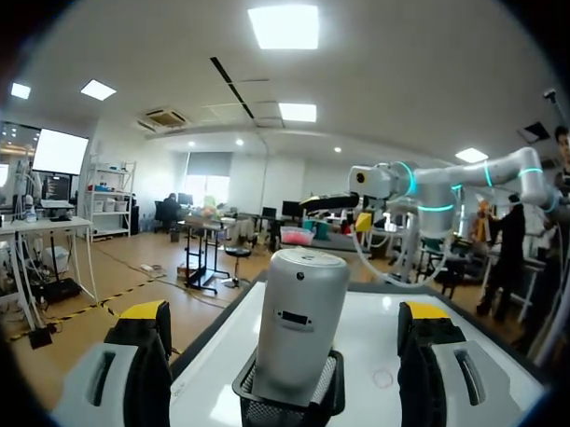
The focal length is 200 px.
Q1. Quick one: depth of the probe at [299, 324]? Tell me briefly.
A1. The distance between the lens and the probe at [299, 324] is 9 cm.

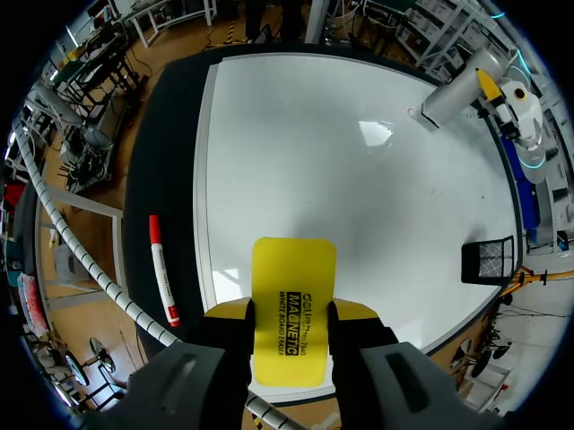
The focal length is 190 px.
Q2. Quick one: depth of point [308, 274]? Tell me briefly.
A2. The distance between the lens and point [308, 274] is 11 cm.

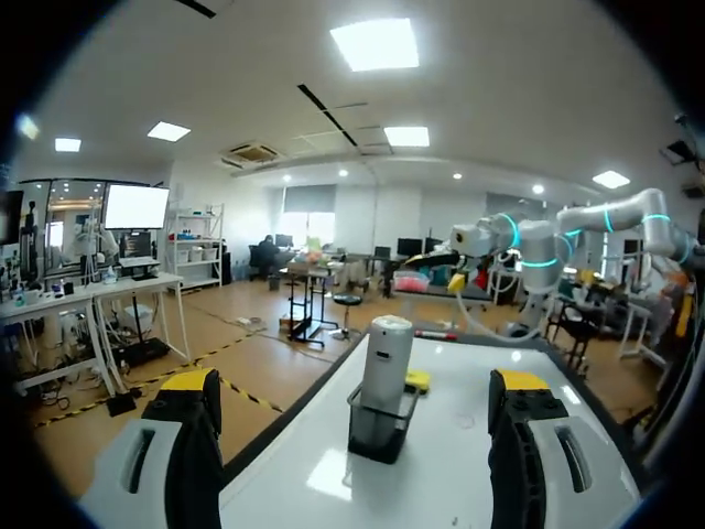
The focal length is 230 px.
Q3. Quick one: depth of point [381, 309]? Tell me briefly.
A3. The distance between the lens and point [381, 309] is 369 cm.

